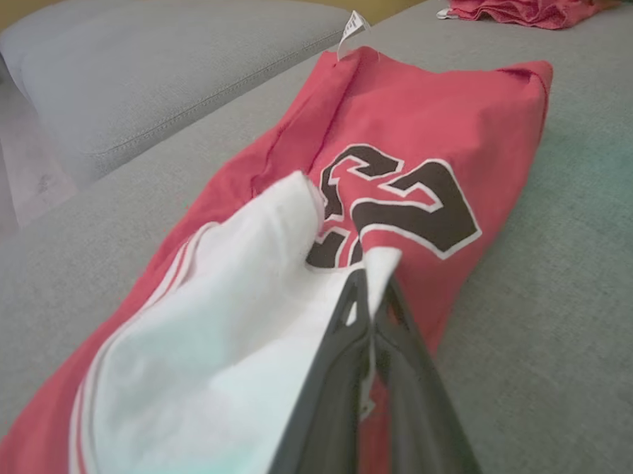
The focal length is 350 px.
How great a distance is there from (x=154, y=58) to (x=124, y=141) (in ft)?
0.67

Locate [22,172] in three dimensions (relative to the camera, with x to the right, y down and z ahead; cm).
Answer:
(-109.4, -24.0, 143.1)

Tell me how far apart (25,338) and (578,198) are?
311 mm

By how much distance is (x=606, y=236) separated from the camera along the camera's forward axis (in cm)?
15.2

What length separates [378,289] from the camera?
9.0 cm

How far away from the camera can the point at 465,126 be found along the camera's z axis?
0.535 feet

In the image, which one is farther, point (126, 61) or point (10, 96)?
point (10, 96)

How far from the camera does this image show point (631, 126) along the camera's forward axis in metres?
0.20

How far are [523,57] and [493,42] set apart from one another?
0.04m

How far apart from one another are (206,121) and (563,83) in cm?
31.4

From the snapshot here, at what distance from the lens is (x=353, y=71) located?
24.8 cm

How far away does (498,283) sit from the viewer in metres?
0.15

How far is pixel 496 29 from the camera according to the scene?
1.089 ft

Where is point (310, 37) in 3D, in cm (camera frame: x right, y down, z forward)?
(-0.9, -33.0, 58.8)

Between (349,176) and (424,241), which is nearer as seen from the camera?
(424,241)

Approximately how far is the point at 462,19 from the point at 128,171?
379 millimetres

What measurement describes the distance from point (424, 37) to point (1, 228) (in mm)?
1357

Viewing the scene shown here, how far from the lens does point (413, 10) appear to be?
0.46m

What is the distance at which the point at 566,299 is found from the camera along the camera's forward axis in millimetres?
138

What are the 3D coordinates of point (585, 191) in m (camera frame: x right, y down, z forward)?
(0.148, -0.026, 0.171)

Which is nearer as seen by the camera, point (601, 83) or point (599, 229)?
point (599, 229)

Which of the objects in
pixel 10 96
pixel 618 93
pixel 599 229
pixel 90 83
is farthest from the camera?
pixel 10 96

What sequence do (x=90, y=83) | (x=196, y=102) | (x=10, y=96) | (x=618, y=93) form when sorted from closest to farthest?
1. (x=618, y=93)
2. (x=196, y=102)
3. (x=90, y=83)
4. (x=10, y=96)
